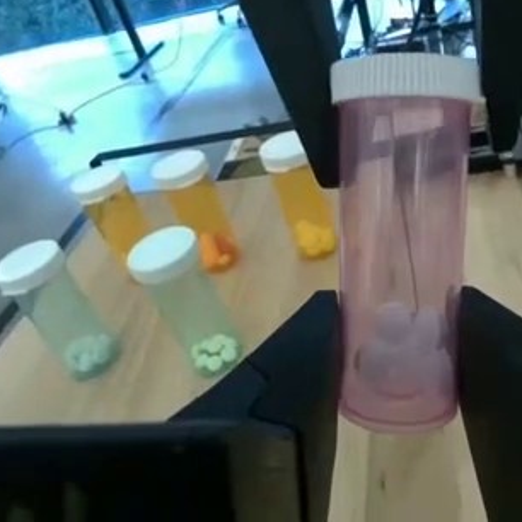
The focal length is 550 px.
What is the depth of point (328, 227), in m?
0.281
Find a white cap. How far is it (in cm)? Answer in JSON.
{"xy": [29, 266], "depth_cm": 21.7}
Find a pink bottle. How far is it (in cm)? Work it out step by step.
Position in the image: (408, 96)
Edge pixels: (404, 53), (416, 430)
Span in the image = √((416 - 404)² + (430 - 53)²) = 377 px
Actual span ≈ 6.1 cm
Depth = focal length × actual span / span in the image = 550 × 6.1 / 377 = 8.9 cm
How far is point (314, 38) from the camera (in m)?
0.090
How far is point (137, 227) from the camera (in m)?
0.283
